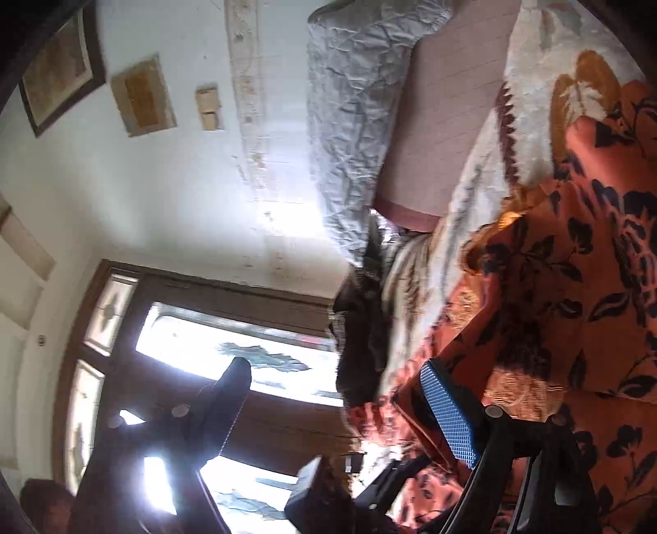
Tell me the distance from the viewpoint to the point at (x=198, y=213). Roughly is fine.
roughly 110 cm
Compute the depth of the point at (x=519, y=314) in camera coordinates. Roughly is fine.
roughly 18 cm
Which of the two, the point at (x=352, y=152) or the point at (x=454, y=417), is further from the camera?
the point at (x=352, y=152)
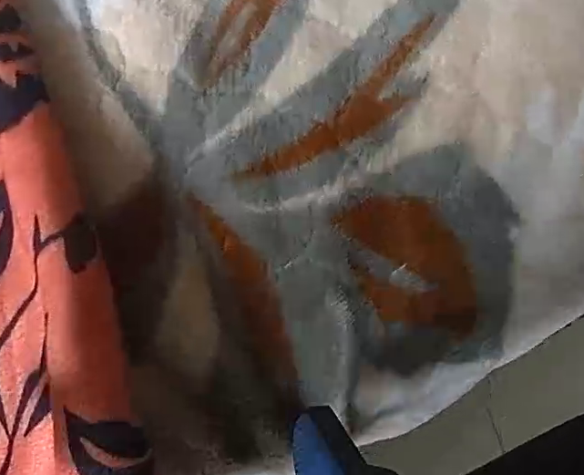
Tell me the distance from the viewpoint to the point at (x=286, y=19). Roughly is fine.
roughly 14 cm
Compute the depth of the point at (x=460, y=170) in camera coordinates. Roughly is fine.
roughly 14 cm
